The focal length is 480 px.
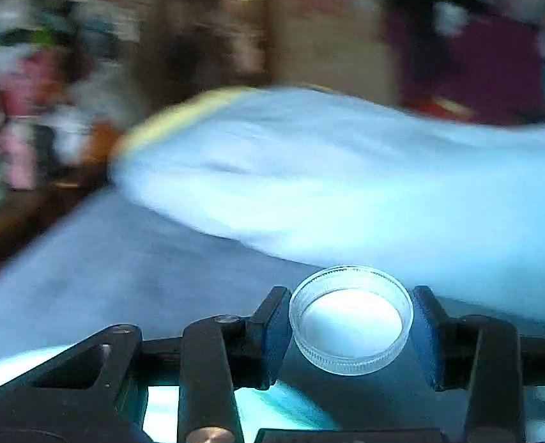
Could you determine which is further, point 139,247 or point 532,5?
point 532,5

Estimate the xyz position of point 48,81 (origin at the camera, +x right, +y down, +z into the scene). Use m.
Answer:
(-0.964, -0.554, 1.792)

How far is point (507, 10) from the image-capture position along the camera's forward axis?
1463 mm

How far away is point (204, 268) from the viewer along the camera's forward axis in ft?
2.487

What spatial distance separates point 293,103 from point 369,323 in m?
0.946

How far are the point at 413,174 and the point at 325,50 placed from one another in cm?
121.5

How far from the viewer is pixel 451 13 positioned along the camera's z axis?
151.8 centimetres

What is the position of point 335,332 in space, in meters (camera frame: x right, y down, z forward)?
(0.018, 0.033, 0.139)

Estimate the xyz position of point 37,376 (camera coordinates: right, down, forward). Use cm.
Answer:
(-4.6, 3.0, 8.1)

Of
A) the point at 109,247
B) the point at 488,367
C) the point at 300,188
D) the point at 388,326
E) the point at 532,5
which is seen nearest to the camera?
the point at 488,367

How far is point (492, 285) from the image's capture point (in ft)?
1.858

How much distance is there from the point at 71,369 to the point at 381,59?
5.750ft

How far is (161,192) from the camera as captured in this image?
0.970 metres

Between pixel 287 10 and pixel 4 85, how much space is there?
45.40 inches

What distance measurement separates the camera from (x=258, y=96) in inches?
42.59

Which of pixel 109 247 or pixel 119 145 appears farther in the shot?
pixel 119 145

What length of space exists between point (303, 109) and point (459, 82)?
2.784 ft

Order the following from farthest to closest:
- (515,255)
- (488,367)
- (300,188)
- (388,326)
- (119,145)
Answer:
(119,145), (300,188), (515,255), (388,326), (488,367)

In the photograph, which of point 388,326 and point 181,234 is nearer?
point 388,326

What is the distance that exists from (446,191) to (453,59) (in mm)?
1154

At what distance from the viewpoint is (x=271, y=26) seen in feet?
5.922

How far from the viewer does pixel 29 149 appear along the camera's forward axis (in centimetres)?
159.2

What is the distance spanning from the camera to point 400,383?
474mm
